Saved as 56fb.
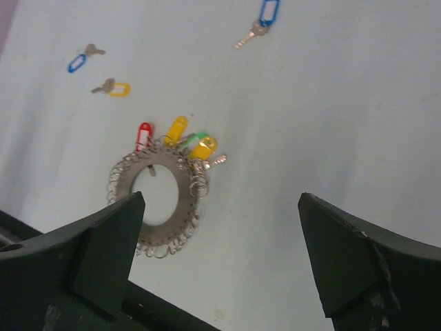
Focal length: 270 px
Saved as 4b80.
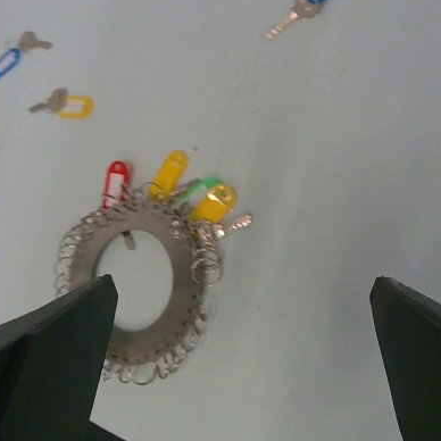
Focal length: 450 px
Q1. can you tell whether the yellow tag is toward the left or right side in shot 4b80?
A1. Left.

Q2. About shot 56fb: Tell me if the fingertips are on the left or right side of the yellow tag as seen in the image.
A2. Right.

